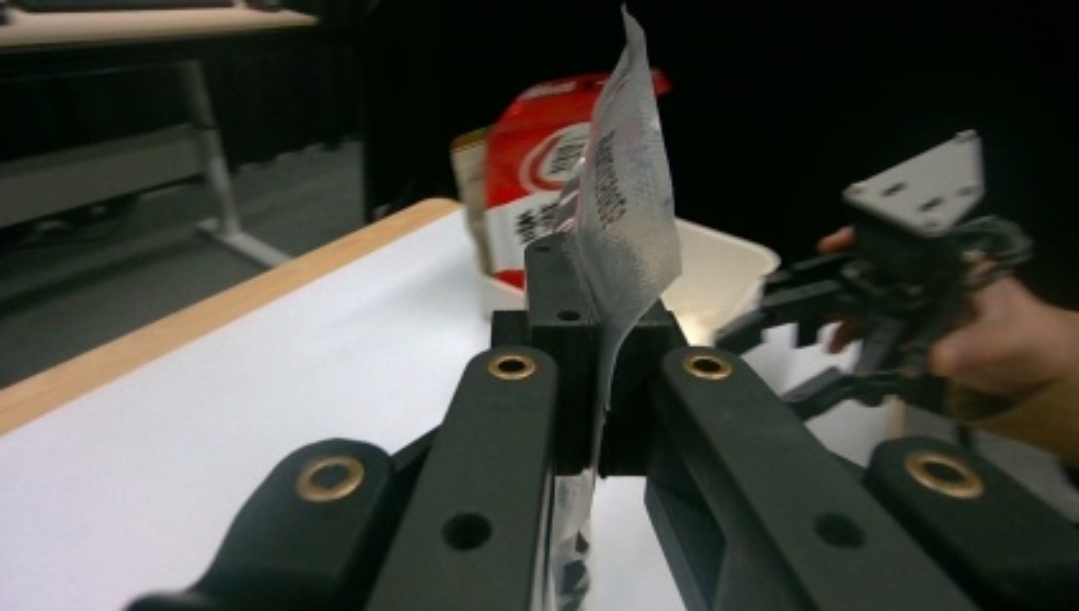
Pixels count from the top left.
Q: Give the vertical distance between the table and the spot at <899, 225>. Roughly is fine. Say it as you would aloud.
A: Nineteen centimetres
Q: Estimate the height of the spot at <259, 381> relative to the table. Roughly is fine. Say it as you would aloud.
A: Zero centimetres
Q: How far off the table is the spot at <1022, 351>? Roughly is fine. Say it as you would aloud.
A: Fourteen centimetres
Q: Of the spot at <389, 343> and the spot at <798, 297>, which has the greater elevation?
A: The spot at <798, 297>
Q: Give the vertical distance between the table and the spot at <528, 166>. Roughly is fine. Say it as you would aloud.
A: Fifteen centimetres
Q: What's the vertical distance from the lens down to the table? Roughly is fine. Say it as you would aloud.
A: Thirty centimetres
